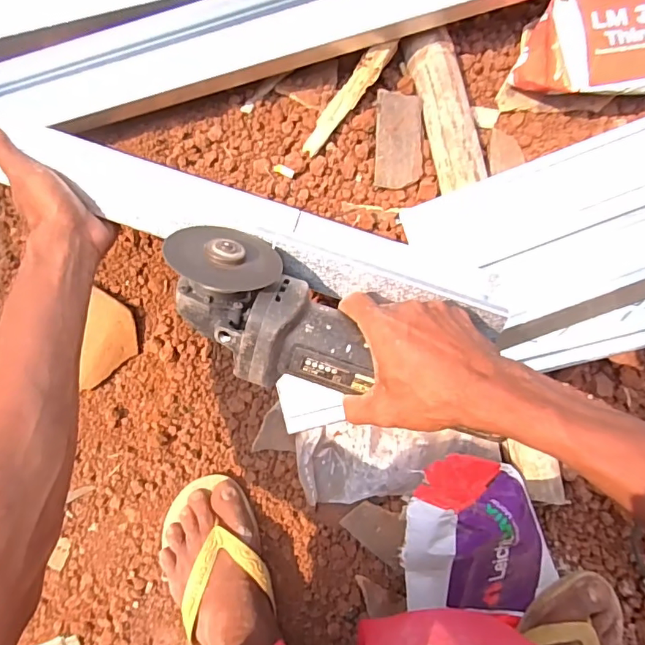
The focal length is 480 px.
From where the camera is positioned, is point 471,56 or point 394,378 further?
point 471,56

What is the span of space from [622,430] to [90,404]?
478 mm

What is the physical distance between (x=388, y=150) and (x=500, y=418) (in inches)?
13.37

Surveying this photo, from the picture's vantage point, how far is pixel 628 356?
517 millimetres

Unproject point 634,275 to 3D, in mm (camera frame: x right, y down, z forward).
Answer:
(272, -41, 430)

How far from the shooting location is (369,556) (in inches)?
20.11

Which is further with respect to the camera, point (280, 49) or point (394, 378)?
point (280, 49)

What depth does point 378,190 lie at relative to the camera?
0.535m

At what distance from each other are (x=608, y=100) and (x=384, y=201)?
25.9 cm

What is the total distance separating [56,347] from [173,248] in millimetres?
108

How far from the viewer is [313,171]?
53.1 centimetres

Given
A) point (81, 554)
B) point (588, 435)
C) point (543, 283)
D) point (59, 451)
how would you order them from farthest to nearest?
1. point (81, 554)
2. point (543, 283)
3. point (59, 451)
4. point (588, 435)

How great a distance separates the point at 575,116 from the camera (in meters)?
0.540

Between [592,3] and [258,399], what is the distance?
20.19 inches

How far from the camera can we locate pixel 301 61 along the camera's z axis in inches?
20.34

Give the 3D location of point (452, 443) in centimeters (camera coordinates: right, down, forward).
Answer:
(13.1, 12.3, 49.4)

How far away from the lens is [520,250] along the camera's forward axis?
45.2cm

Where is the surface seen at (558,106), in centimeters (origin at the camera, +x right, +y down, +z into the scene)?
(26.0, -23.9, 54.1)

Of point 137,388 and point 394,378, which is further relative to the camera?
point 137,388

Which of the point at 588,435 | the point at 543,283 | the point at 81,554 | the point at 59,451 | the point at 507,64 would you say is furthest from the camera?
the point at 507,64

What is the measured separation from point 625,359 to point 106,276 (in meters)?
0.559

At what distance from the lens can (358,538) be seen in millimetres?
505

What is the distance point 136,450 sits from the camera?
50.9cm
